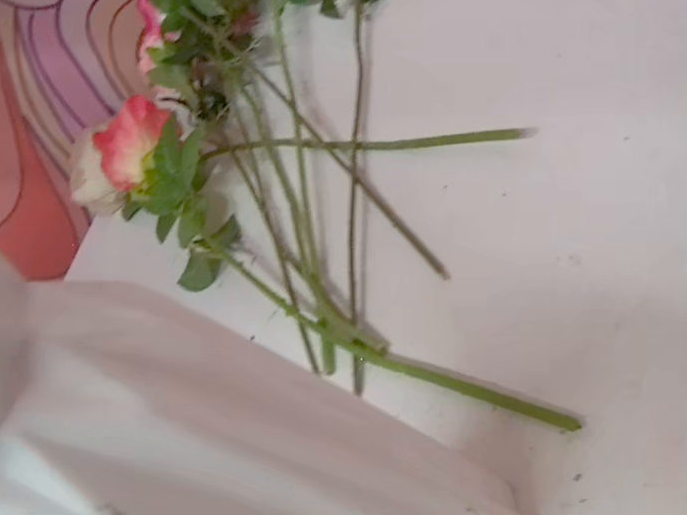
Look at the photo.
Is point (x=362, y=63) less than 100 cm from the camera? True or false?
true
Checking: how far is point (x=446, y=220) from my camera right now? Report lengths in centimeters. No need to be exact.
40 cm
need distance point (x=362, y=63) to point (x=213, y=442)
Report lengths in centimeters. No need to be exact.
42 cm
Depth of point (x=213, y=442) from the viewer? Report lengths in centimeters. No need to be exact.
17 cm
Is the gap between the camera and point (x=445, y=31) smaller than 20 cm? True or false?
false
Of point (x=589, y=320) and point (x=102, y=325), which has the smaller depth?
point (x=102, y=325)
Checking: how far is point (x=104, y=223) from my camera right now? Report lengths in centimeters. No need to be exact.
72 cm
